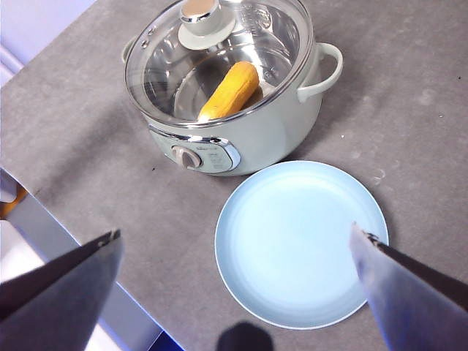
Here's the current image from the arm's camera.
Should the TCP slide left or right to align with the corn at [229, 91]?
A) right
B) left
B
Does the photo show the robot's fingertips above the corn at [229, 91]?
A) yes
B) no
B
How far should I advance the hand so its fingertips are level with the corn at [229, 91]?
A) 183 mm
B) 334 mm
B
